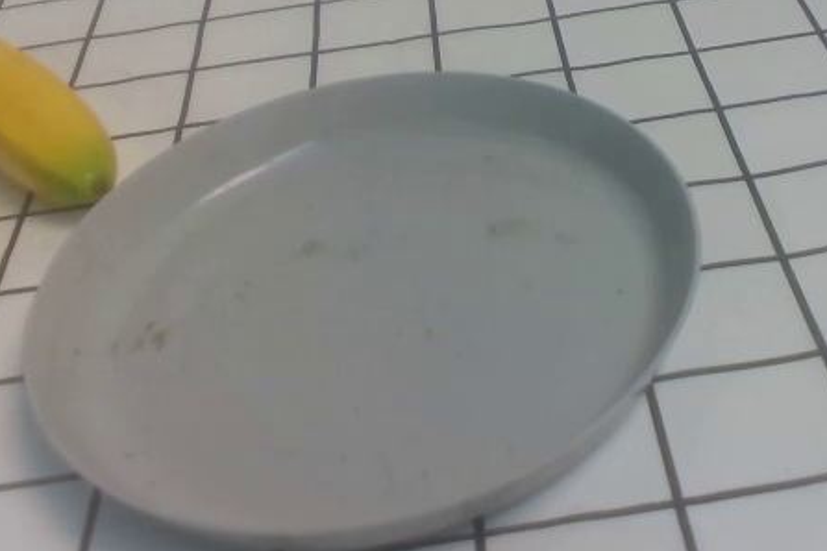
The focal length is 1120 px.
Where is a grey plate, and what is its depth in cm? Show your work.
Position in the image: (361, 313)
Endpoints: (30, 397), (694, 231)
Apparent span = sqrt((694 - 30)^2 + (397 - 231)^2) = 684 px
Actual span ≈ 18.9 cm
Distance = focal length * actual span / apparent span = 1120 * 18.9 / 684 = 30.9 cm
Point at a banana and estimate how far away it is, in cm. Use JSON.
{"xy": [41, 135], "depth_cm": 37.6}
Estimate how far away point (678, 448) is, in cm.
29.2
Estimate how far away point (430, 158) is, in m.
0.390
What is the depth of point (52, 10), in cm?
51.1
